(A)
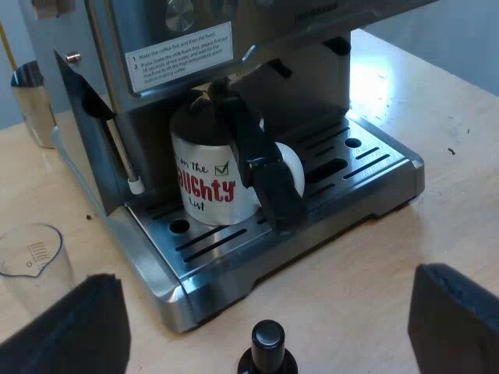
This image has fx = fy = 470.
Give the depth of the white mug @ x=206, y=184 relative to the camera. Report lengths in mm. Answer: 402 millimetres.
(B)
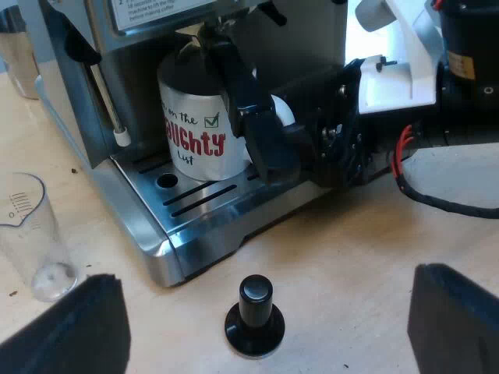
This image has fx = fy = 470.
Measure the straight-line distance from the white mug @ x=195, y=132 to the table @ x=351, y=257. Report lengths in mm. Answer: 187 millimetres.
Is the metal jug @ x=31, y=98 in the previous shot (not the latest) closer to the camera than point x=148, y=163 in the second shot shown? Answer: No.
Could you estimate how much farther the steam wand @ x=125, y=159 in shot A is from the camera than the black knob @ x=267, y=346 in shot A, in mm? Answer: 73 millimetres.
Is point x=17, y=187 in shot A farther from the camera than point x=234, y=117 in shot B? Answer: Yes.
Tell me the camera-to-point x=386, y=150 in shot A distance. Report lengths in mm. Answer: 520 millimetres.
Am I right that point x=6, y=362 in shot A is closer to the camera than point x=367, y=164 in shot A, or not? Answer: Yes.
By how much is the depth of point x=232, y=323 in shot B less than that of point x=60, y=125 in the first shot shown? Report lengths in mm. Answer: 89 millimetres.
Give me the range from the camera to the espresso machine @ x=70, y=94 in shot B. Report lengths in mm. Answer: 393 millimetres.
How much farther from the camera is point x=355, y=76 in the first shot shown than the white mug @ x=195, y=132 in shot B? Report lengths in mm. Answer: 364 millimetres.
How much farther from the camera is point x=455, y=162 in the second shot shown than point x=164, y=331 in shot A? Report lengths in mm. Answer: 111 millimetres.
